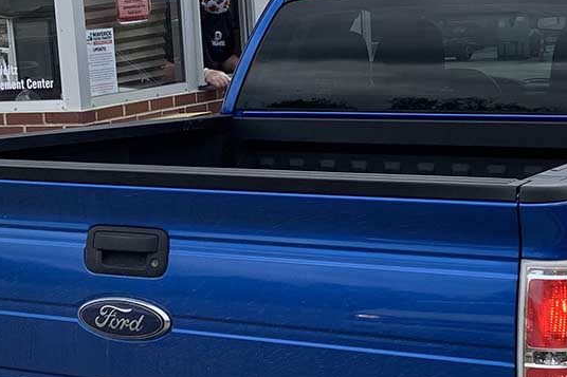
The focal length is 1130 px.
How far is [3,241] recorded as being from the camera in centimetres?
268

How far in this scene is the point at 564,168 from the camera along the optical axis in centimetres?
247

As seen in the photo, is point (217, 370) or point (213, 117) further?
point (213, 117)

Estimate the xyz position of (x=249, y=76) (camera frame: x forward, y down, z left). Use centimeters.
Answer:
(455, -45, 14)

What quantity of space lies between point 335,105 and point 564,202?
2.27 metres

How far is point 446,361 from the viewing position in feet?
7.30

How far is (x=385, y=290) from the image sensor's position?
226cm

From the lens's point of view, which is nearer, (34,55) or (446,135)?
(446,135)

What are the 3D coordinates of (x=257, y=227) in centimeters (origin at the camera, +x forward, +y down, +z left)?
(240, 8, 5)

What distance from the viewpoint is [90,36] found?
23.0ft

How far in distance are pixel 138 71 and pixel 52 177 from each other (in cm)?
495

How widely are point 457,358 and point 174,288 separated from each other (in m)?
0.63

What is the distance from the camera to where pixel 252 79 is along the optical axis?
4540 millimetres

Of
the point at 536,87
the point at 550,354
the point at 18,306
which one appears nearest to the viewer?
the point at 550,354

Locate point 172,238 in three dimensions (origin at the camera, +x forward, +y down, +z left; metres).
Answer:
(2.48, 0.11, 0.24)

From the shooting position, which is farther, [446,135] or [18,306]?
[446,135]

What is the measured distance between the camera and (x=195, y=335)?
8.06ft

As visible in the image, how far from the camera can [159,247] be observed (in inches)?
97.9

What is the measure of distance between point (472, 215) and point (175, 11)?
19.6 ft

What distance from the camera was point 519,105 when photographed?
4.10 m

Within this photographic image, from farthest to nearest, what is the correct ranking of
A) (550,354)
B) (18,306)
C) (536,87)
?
(536,87), (18,306), (550,354)

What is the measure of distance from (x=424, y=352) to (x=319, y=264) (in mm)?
271

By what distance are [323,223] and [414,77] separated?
203cm
